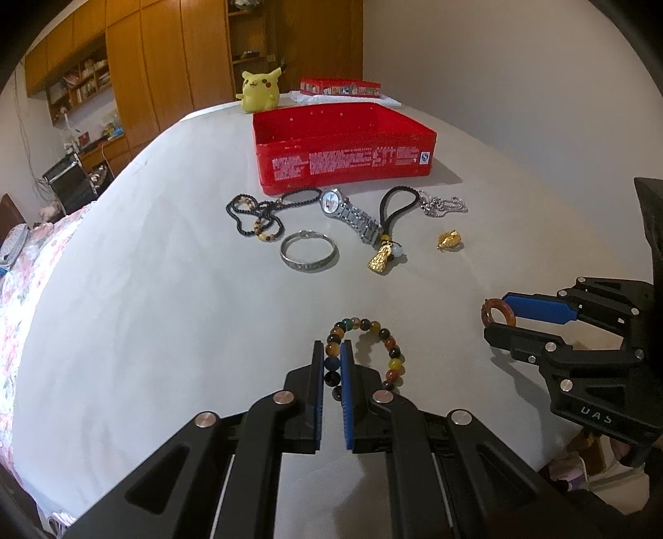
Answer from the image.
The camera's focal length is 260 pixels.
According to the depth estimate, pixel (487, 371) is 149 mm from the camera.
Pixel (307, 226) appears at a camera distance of 253 mm.
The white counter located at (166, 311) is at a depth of 183 mm.
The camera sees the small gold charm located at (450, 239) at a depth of 229 mm.
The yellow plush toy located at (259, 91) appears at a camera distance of 602 mm.
